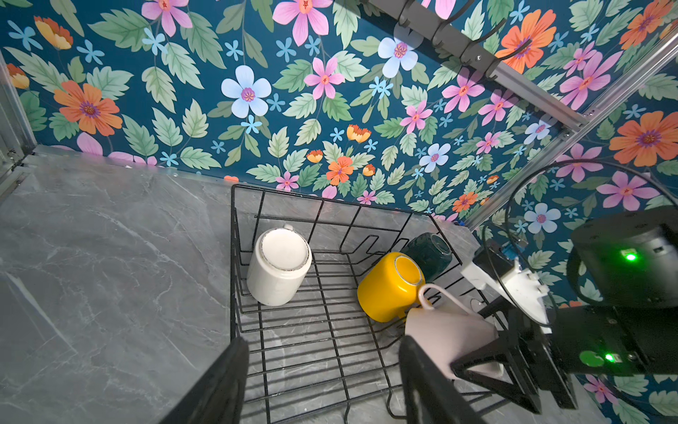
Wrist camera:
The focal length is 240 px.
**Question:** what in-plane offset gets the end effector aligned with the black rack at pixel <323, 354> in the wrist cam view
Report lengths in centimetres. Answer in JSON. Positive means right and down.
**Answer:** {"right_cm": -0.6, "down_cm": 25.8}

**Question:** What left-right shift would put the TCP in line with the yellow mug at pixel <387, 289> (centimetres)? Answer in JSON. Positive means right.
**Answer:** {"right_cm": 9.4}

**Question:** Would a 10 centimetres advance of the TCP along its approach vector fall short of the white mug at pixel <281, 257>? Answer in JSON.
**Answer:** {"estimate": true}

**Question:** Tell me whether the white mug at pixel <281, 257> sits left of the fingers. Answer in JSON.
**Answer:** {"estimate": true}

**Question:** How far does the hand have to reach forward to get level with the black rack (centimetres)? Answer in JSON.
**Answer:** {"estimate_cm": 17.2}

